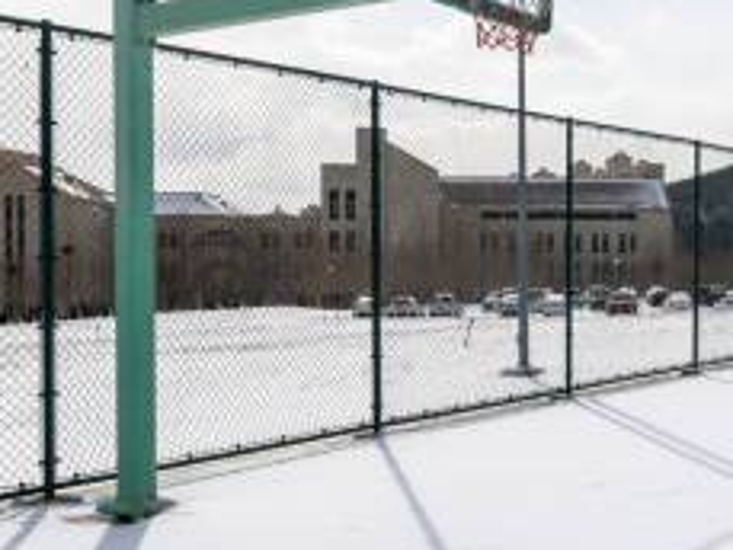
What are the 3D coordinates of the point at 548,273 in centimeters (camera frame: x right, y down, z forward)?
(1241, -11, 7717)

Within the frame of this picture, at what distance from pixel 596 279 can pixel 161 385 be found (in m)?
63.0

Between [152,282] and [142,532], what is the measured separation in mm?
1479

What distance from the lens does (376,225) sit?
9250 millimetres

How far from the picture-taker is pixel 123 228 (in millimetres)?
6955

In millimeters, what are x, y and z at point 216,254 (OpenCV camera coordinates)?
(-3591, -520, 29471)

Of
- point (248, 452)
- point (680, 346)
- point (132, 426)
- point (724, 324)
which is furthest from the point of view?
point (724, 324)

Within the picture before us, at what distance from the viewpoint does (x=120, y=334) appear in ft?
22.9

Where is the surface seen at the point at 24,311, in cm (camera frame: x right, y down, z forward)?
(-912, 100, 3358)

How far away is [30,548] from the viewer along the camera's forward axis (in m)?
6.20

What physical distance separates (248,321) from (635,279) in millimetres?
47532

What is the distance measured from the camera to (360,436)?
9223 millimetres

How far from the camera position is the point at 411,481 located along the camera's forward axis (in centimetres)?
748

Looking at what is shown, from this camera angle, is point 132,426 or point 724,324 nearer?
point 132,426

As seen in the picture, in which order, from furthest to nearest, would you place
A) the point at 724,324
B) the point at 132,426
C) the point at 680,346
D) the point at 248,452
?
the point at 724,324 > the point at 680,346 > the point at 248,452 > the point at 132,426

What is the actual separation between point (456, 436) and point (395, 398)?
362 cm

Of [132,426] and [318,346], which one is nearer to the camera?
[132,426]

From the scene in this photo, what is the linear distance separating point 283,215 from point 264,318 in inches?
296

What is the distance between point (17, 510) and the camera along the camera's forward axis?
23.3 feet

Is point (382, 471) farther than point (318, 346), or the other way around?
point (318, 346)

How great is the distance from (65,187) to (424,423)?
1310cm

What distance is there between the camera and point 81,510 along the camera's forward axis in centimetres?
707

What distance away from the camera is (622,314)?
35495 millimetres
